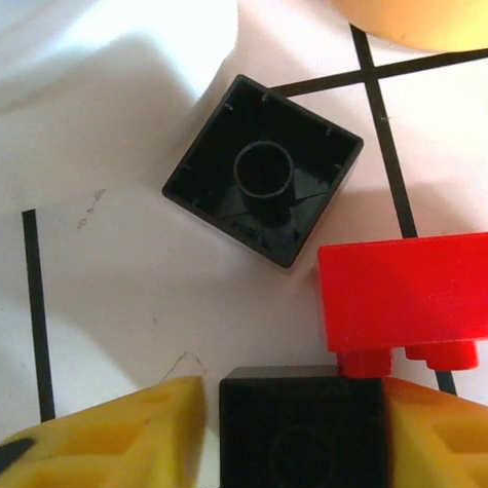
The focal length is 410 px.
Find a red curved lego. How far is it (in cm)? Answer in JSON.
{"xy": [447, 288], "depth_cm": 7.1}
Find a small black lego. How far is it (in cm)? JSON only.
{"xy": [303, 426], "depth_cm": 8.0}
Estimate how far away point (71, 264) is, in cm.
10.8
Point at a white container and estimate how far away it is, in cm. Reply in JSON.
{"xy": [77, 92], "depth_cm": 11.2}
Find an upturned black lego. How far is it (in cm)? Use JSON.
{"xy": [262, 185], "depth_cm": 8.7}
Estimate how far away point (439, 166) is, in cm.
10.7
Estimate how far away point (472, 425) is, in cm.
7.1
